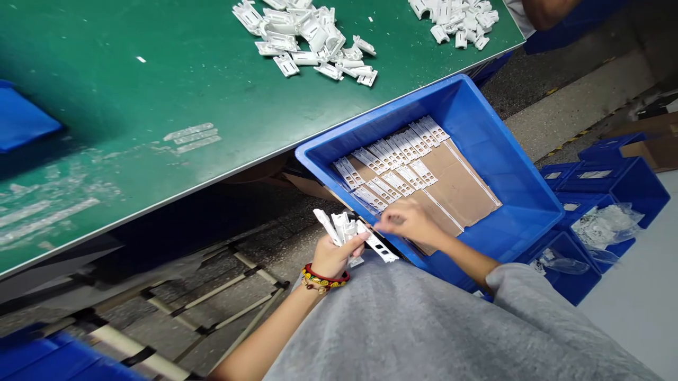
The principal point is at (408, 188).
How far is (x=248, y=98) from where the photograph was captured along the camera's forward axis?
0.264 m

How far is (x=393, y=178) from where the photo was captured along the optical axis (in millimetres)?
515

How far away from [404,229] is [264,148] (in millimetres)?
277

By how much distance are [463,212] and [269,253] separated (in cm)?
134.0

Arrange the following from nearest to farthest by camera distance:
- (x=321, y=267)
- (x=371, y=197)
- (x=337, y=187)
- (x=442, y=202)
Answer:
(x=321, y=267) → (x=337, y=187) → (x=371, y=197) → (x=442, y=202)

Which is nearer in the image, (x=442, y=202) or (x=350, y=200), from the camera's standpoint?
(x=350, y=200)

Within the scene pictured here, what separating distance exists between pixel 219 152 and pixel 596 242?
177.2 centimetres

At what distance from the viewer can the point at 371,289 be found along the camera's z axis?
0.268 metres

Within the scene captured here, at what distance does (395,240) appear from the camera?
337 millimetres

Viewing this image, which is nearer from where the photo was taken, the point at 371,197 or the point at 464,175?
the point at 371,197

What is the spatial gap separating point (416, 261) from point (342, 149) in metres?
0.406

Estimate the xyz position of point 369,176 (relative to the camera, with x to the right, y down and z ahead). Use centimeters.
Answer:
(-11.2, -4.7, 49.8)

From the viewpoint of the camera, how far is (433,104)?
18.86 inches

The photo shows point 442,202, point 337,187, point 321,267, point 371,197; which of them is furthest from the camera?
point 442,202

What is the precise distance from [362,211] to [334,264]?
0.113 m

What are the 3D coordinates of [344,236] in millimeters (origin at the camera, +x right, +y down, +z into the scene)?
(-94, 93, 255)

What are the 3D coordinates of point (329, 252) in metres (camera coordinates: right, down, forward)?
(-0.115, 0.122, 0.252)

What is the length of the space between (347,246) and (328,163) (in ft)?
1.031

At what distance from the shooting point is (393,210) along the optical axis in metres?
0.284

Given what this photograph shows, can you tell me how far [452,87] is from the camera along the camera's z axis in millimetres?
393

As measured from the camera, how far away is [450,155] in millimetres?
560

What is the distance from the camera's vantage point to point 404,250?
1.119ft
